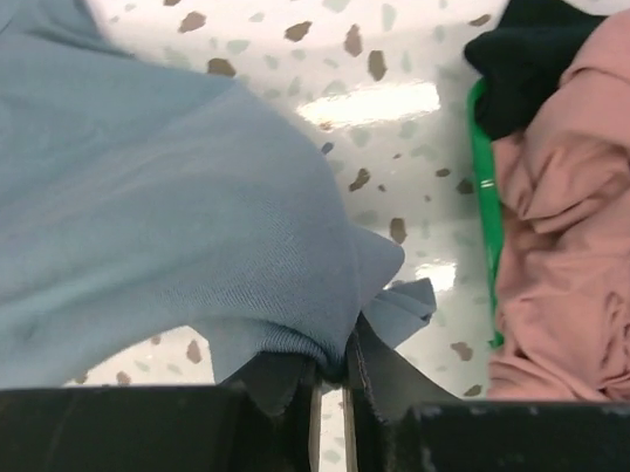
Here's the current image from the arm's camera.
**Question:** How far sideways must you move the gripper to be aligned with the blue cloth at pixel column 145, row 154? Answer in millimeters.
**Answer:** left 124 mm

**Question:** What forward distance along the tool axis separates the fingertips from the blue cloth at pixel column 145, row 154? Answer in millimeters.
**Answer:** 161 mm

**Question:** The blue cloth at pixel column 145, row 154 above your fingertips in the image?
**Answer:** yes

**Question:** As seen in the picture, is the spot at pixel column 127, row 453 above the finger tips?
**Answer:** no

